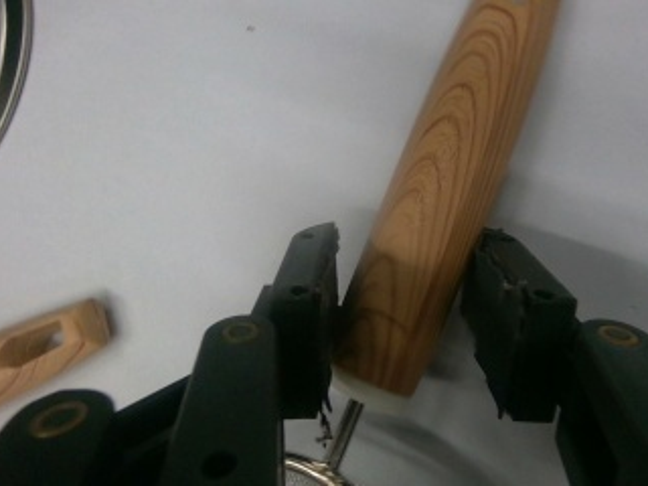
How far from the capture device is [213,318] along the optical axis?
132mm

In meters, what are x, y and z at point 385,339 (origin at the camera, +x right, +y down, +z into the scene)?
(0.012, 0.018, 0.084)

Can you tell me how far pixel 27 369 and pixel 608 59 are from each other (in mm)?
181

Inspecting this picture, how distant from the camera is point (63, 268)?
0.154 meters

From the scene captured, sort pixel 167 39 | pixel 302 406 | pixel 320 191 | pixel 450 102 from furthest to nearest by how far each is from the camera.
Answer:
pixel 167 39 > pixel 320 191 > pixel 450 102 > pixel 302 406

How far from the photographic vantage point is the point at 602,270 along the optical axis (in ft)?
0.324

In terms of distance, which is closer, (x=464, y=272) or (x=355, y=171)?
(x=464, y=272)

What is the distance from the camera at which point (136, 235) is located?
0.145 meters

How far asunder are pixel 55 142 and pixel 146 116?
0.039 meters

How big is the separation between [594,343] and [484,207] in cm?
3.7

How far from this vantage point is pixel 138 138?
14.9 cm

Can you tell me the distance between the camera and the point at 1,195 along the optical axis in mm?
167

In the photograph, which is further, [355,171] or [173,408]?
[355,171]

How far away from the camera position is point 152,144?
147 millimetres

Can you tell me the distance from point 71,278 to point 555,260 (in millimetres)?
148

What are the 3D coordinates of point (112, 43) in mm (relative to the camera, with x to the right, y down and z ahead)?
(-73, -69, 158)

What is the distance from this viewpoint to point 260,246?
0.130 metres

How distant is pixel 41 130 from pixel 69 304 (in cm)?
6.4

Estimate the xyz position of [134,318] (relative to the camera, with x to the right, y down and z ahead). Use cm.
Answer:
(-5.9, 2.4, 14.1)

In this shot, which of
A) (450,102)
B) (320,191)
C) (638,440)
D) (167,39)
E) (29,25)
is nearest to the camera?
(638,440)

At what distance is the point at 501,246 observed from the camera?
0.275ft
